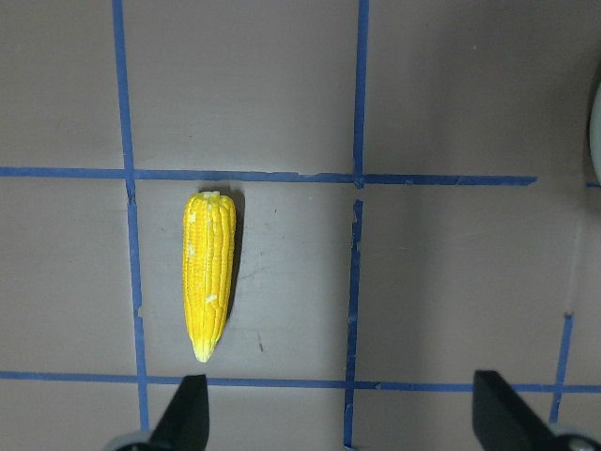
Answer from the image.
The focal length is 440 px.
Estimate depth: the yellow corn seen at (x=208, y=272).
The depth is 0.428 m.
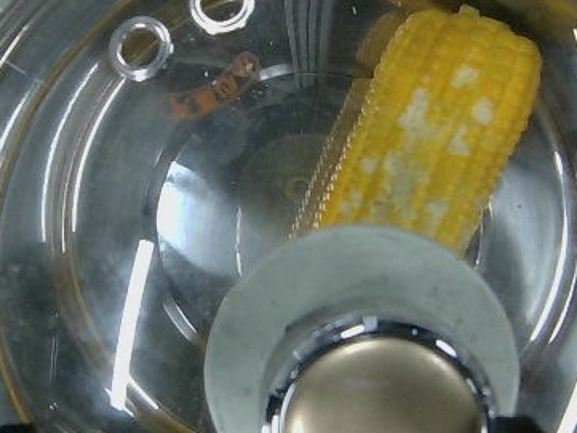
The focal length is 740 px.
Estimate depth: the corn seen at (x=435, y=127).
The depth is 0.233 m.
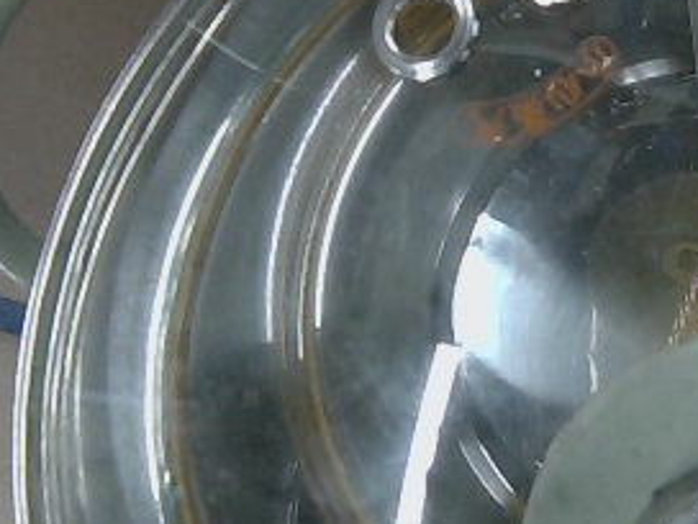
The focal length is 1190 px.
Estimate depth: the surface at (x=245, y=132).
The depth is 0.212 m.
